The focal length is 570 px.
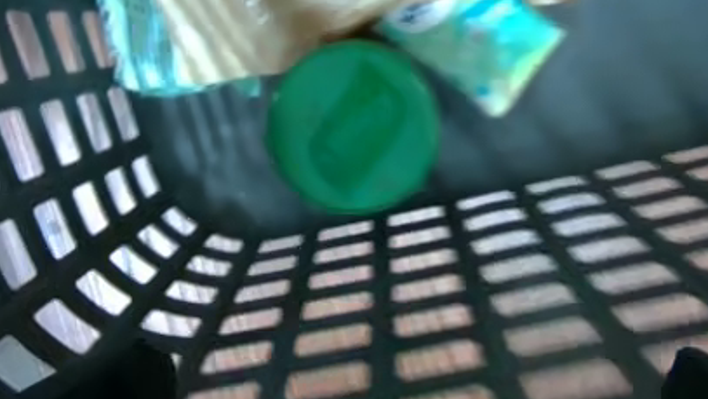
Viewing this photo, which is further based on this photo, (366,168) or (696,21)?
(696,21)

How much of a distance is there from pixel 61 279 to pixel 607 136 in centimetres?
25.7

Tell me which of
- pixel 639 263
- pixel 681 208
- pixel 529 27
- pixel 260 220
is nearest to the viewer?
pixel 639 263

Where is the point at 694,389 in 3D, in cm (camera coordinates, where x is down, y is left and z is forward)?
(2.9, -5.2, 8.2)

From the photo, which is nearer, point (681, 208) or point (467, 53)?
point (681, 208)

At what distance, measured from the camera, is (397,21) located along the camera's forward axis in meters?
0.255

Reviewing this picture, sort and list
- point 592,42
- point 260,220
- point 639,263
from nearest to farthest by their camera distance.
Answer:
point 639,263, point 592,42, point 260,220

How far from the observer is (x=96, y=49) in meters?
0.265

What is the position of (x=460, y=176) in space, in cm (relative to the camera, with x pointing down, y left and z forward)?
(-1.2, -5.7, 29.6)

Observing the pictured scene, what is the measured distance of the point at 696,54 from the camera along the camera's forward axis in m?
0.271

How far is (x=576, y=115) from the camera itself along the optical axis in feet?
0.939

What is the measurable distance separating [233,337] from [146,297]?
0.046 m

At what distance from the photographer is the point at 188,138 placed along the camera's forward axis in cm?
30.5

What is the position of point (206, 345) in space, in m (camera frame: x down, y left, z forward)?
(0.054, 0.055, 0.221)

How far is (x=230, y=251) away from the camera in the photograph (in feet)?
0.955

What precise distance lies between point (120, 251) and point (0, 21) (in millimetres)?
98

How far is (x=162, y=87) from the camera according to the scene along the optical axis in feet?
0.859

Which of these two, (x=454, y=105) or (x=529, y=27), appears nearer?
(x=529, y=27)

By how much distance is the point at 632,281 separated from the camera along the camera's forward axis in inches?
7.35

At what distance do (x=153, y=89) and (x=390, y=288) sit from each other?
5.49 inches

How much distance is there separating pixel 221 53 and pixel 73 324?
121 mm

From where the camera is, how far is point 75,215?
23.6 cm

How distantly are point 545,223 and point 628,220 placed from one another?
1.35 inches
